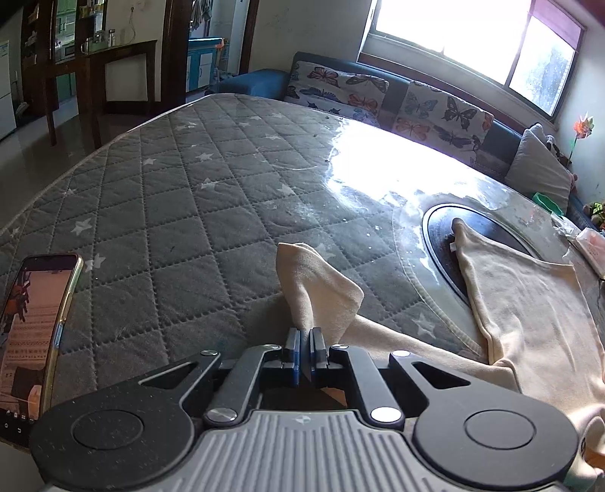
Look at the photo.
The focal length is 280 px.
(1) If I'm looking through this camera, how far away is point column 500, row 89?
Solution: 1.718 m
(2) How far is the cream garment seen at column 529, row 302 away from the dark round inset seen at column 438, row 235?
Solution: 0.150 m
(3) Any idea how far the grey quilted table seen at column 188, row 211 is from point column 534, row 232?
Solution: 0.578 m
(4) does the dark round inset seen at column 438, row 235 sit closer to the lens than the grey quilted table seen at column 188, row 211 does
Solution: nope
(5) I'd like to know the distance between point column 82, row 217 and point column 160, row 81.
Solution: 2.563 m
(6) Estimate depth: the cream garment seen at column 529, row 302.
Solution: 0.263 m
